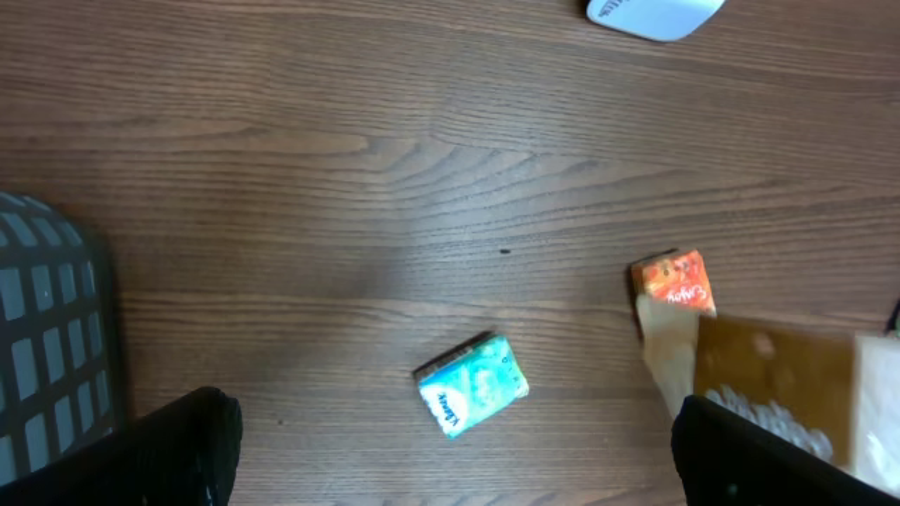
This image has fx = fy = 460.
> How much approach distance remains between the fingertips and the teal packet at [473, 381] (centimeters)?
19.4 centimeters
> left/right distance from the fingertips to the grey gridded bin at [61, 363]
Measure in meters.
left: 0.202 meters
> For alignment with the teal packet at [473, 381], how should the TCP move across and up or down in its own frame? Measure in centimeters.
right: 1.5 centimeters; down: 16.3 centimeters
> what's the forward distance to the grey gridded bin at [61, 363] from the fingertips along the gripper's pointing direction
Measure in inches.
4.5 inches
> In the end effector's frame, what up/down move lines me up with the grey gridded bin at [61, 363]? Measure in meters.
down: 0.081 meters
